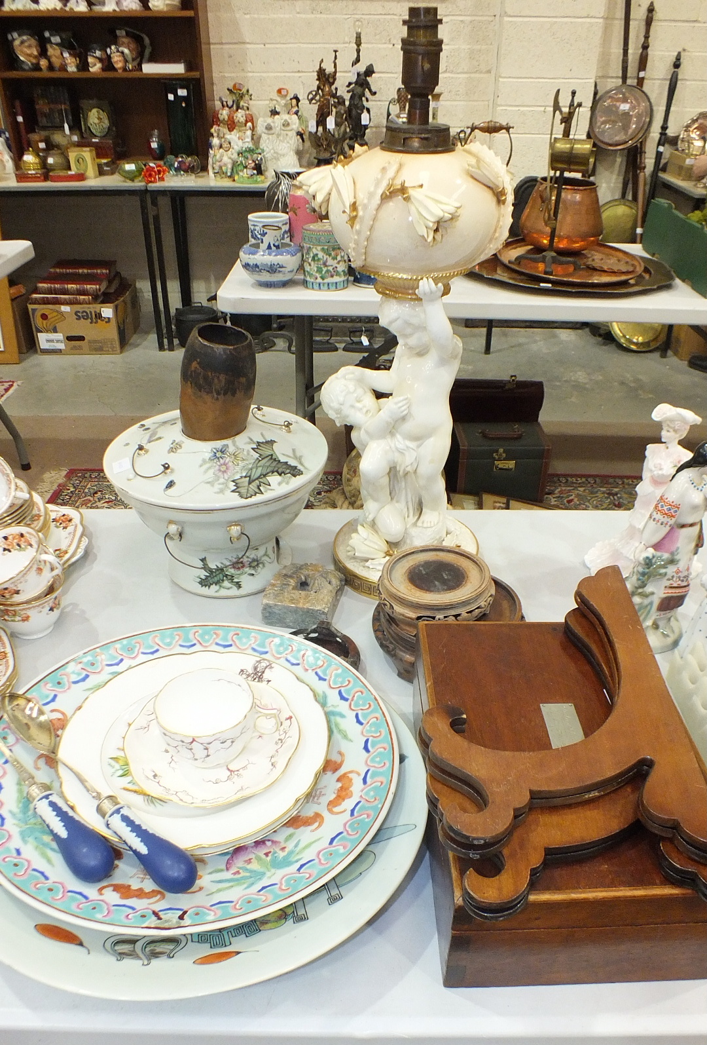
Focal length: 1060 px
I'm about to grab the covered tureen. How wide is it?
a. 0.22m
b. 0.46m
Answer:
a
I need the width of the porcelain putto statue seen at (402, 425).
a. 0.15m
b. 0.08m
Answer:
a
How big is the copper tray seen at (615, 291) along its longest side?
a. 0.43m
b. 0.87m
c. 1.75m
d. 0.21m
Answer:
a
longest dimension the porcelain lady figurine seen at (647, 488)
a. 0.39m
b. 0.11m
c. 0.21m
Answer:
c
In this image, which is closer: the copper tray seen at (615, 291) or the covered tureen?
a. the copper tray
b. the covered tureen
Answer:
b
